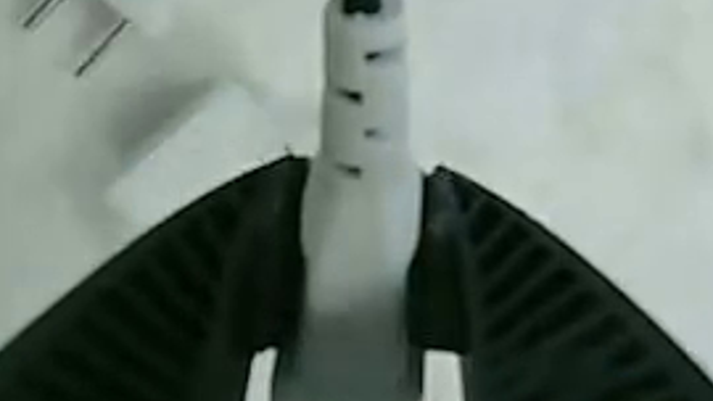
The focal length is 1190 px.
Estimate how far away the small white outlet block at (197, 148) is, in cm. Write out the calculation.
True size ~ 3.4 cm
Endpoints: (110, 198), (264, 111)
Apparent size = sqrt((264 - 110)**2 + (198 - 111)**2) = 177 px
Depth = focal length * true size / apparent size = 1190 * 3.4 / 177 = 22.9 cm
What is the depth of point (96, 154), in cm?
22.6
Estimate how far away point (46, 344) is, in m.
0.10
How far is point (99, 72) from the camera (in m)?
0.22
